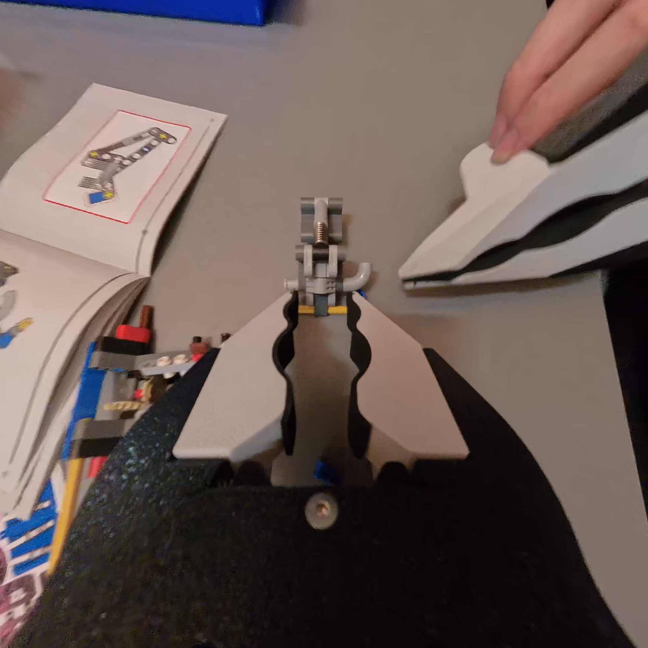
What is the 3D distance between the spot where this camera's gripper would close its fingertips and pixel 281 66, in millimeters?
198

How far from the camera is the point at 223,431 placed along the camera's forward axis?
0.068 m

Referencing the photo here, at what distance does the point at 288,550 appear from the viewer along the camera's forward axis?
45 millimetres

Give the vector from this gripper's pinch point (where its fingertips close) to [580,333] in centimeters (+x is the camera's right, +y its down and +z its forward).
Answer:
(15.4, 2.0, 1.0)

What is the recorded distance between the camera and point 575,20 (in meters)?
0.097

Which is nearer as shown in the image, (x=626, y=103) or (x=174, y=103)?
(x=626, y=103)

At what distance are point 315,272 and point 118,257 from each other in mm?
125

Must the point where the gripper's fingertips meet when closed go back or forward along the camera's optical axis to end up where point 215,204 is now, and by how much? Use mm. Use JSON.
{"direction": "forward", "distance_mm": 28}

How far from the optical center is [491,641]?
37 mm

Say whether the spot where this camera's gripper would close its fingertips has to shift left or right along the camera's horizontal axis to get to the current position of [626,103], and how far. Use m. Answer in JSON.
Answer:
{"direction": "right", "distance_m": 0.085}

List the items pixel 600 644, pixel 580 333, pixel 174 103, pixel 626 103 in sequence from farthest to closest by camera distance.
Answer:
1. pixel 174 103
2. pixel 580 333
3. pixel 626 103
4. pixel 600 644

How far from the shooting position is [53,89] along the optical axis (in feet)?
0.662

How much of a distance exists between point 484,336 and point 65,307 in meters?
0.229

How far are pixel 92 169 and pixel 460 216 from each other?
22.1 centimetres

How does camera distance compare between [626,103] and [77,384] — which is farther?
[77,384]

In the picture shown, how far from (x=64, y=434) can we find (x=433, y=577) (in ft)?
0.590

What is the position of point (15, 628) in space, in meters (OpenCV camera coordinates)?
(-0.140, 0.138, 0.123)

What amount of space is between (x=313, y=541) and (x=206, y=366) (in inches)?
2.35

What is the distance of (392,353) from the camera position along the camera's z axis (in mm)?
94

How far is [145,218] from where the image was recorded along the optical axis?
0.543ft

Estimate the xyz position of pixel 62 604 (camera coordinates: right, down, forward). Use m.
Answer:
(-0.041, 0.044, 0.042)

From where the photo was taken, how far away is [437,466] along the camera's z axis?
6.1 cm

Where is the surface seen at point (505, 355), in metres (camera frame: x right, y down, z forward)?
(0.106, 0.018, 0.159)

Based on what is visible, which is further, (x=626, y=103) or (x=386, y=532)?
(x=626, y=103)

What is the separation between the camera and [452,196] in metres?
0.186

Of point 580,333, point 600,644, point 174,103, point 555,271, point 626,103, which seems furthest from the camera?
point 174,103

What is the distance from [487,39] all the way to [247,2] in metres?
0.195
